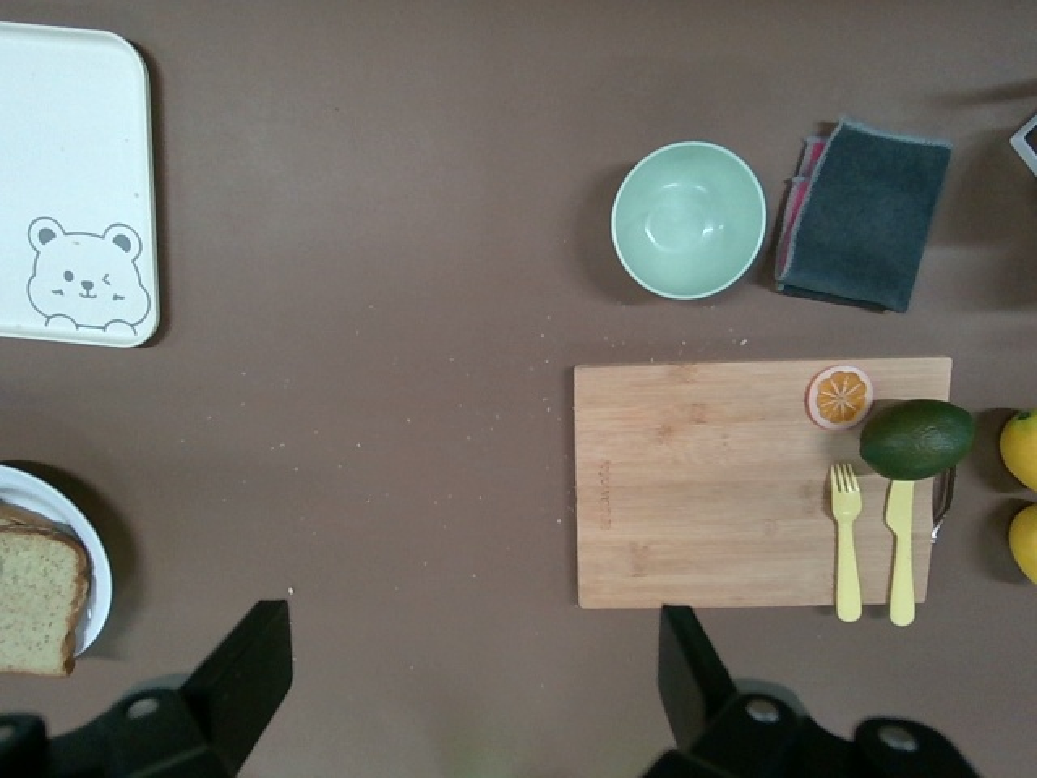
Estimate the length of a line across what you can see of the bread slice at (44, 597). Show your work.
True span ~ 14.2 cm
Endpoints: (44, 530), (44, 675)
Apparent span = 675 - 530 = 145 px
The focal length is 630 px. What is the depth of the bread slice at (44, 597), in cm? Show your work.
Distance from the camera = focal length * true span / apparent span = 630 * 14.2 / 145 = 61.7 cm
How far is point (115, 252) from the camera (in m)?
0.565
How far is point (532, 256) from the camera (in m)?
0.551
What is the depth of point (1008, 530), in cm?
58.2
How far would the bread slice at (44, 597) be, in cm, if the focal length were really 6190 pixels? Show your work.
Distance from the camera = focal length * true span / apparent span = 6190 * 14.2 / 145 = 606.2 cm
